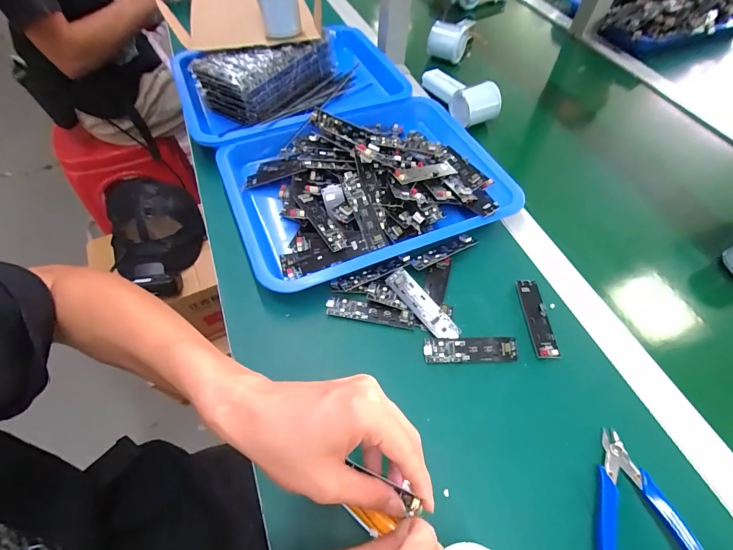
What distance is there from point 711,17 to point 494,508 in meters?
0.978

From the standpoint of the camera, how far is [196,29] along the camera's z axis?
0.813m

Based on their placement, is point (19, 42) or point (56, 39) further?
point (19, 42)

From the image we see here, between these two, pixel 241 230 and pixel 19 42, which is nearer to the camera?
pixel 241 230

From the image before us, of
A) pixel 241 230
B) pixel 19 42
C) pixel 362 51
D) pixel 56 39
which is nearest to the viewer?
pixel 241 230

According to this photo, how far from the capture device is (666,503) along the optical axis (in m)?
0.281

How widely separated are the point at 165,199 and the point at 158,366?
0.532m

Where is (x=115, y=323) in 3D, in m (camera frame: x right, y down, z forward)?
(-0.182, 0.036, 0.261)

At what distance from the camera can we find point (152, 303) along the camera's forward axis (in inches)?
11.56

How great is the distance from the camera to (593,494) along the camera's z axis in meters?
0.289

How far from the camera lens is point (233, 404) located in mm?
218

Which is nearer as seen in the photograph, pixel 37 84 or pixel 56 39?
pixel 56 39

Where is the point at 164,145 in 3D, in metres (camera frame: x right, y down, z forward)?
(-0.632, -0.402, 1.130)

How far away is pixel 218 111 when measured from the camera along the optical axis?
555mm

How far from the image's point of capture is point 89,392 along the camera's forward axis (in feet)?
2.685

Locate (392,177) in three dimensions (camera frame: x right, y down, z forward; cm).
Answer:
(3.1, -11.4, 42.3)

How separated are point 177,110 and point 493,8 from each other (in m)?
0.869

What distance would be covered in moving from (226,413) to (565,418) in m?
0.287

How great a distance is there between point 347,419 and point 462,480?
157 mm

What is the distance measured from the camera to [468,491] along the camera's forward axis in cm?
29.5

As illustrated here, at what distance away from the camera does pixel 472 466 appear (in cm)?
30.4

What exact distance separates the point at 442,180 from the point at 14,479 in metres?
0.482

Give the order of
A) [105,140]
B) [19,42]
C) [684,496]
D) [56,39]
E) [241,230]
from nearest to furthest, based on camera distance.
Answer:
[684,496], [241,230], [56,39], [19,42], [105,140]
